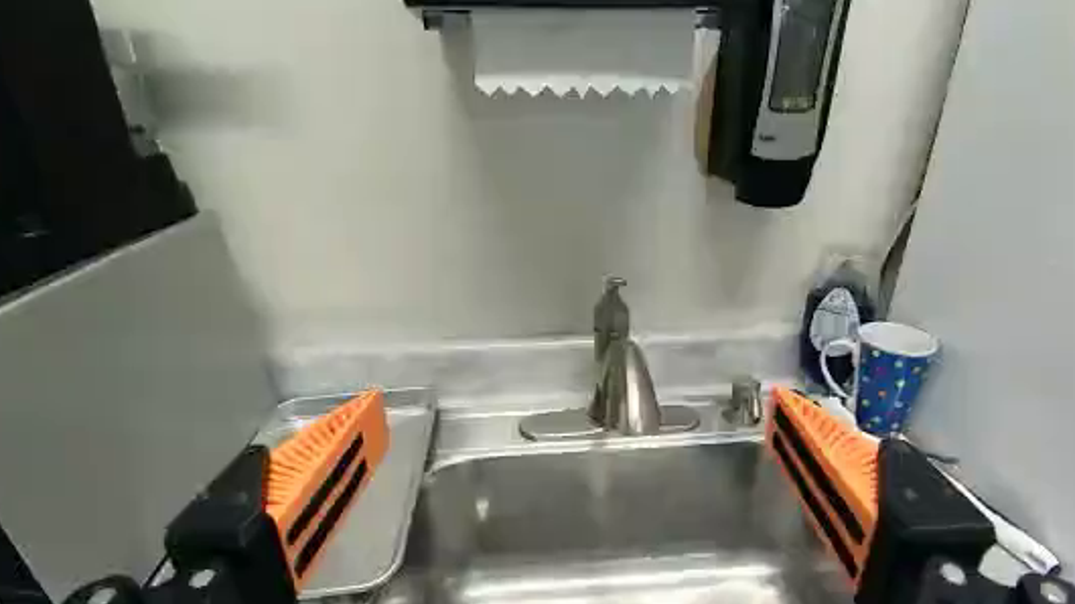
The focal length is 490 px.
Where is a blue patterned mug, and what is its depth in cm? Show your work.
Position in the image: (893, 355)
Opposite edges: (854, 410), (891, 323)
Size in the image = sqrt((891 - 854)^2 + (410 - 323)^2) = 95 px
Actual size ≈ 12.9 cm
Distance = focal length * actual size / size in the image = 490 * 12.9 / 95 = 66.5 cm
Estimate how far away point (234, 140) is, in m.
0.606
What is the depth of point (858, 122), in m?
0.657
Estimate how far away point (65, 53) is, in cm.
40.2
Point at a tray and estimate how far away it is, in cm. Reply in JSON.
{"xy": [362, 558], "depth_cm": 49.3}
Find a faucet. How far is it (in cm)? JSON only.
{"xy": [623, 402], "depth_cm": 44.6}
